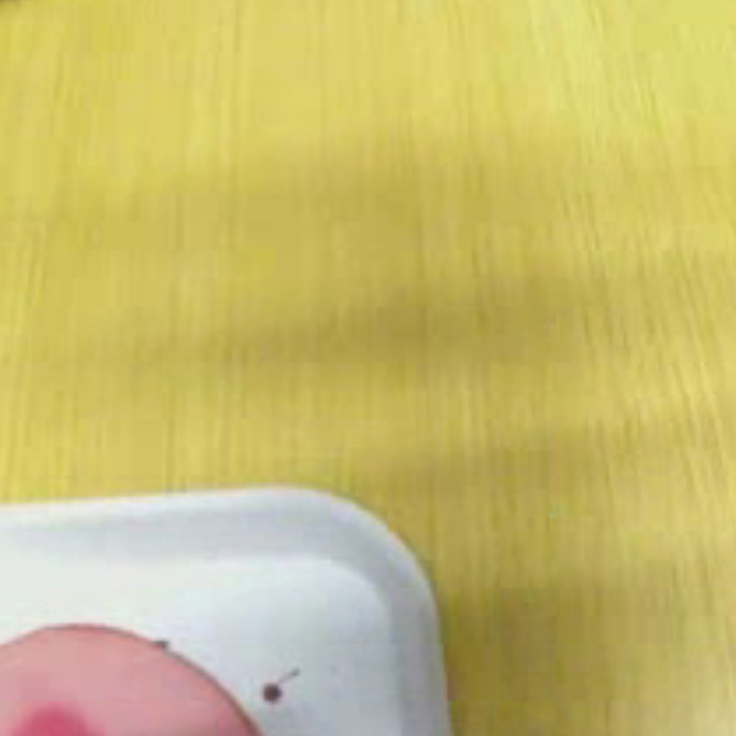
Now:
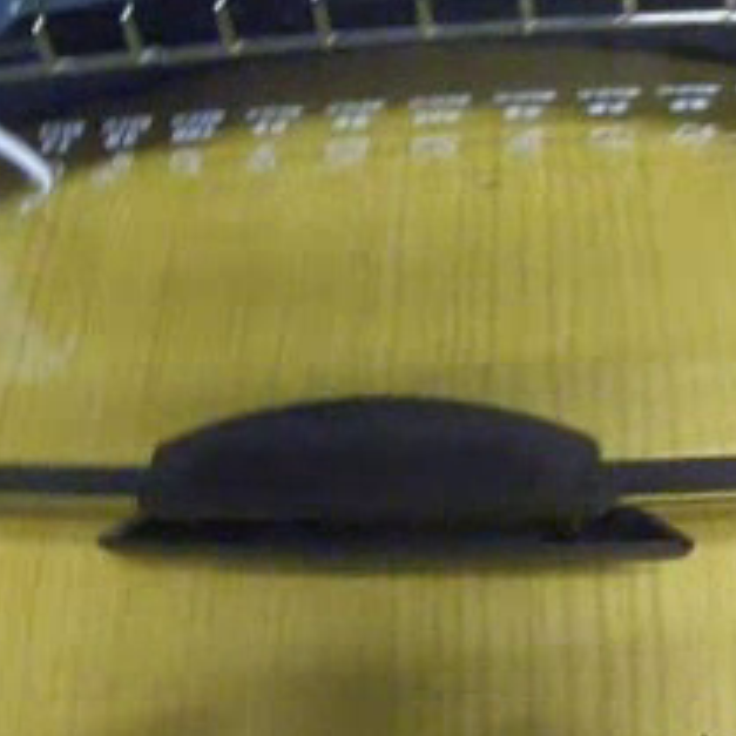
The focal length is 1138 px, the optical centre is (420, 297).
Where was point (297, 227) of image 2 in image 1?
out of view
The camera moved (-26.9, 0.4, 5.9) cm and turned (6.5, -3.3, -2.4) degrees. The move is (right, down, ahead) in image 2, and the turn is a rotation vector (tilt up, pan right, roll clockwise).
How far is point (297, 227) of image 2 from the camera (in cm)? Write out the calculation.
In image 1: out of view, so can't triangulate
Estimated depth ~ 25.3 cm
